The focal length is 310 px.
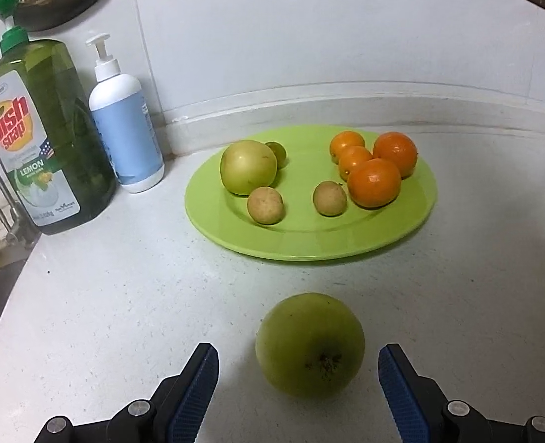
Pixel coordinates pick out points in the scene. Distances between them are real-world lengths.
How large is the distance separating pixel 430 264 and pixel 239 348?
0.139 m

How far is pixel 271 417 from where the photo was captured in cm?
12.7

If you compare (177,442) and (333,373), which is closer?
(177,442)

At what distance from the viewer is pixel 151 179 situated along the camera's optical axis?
12.90 inches

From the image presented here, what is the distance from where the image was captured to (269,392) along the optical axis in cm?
13.9

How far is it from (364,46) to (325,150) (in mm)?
164

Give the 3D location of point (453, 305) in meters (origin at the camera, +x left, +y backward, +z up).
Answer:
(-0.113, -0.161, -0.049)

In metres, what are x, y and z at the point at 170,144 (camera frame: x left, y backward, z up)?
(0.136, -0.383, 0.105)

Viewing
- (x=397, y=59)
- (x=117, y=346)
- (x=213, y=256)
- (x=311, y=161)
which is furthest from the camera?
(x=397, y=59)

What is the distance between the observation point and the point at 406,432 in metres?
0.067

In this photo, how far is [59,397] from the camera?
0.469 feet

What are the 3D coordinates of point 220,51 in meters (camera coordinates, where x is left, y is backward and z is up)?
(0.066, -0.332, 0.211)

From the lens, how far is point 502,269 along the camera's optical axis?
0.175 metres

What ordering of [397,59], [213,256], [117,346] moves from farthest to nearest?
[397,59]
[213,256]
[117,346]

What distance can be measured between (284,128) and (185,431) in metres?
0.331

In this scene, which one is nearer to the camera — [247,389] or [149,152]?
[247,389]

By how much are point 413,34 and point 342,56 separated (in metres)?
0.108

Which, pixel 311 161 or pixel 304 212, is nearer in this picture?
pixel 304 212

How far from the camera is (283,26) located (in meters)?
0.319

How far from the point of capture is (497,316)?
0.148m

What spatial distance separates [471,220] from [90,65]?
0.461 m

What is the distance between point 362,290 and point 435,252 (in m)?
0.068

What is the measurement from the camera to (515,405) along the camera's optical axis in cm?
10.1
